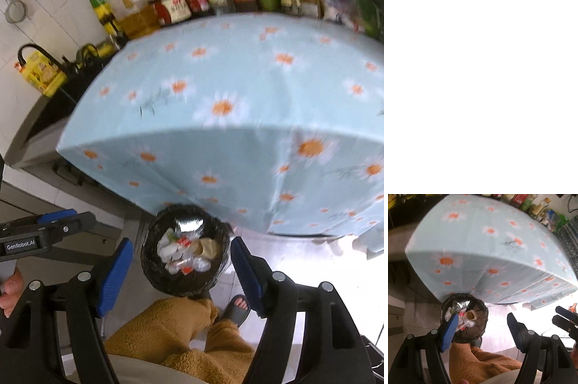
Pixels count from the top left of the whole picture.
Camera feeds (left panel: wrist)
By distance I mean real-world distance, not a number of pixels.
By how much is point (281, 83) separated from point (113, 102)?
0.772ft

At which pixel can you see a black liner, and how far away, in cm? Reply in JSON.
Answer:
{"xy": [182, 288], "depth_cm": 44.6}

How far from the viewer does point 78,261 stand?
82.5 centimetres

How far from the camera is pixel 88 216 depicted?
0.554 ft

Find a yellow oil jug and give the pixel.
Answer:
[40, 70]

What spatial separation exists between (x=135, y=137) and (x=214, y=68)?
13.8 centimetres

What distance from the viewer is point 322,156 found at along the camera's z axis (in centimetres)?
15.6

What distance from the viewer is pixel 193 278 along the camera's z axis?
493 millimetres

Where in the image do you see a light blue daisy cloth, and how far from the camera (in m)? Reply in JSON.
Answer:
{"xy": [241, 103], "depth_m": 0.160}

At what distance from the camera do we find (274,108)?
5.75 inches

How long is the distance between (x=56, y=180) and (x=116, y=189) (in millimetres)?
487

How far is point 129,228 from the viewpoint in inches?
45.26

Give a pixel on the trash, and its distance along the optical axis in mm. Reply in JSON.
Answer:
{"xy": [182, 254], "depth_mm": 503}

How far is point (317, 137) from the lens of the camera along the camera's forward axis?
0.439 feet

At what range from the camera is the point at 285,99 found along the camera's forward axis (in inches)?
5.75

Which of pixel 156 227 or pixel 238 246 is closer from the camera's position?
pixel 238 246

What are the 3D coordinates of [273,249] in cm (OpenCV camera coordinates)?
(44.0, 30.5, 87.0)

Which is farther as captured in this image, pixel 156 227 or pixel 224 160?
pixel 156 227

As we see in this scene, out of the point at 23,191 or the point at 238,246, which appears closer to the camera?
the point at 238,246

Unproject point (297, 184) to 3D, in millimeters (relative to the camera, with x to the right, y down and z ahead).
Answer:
(150, -11, 225)

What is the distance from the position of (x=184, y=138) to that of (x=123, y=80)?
20.4 centimetres
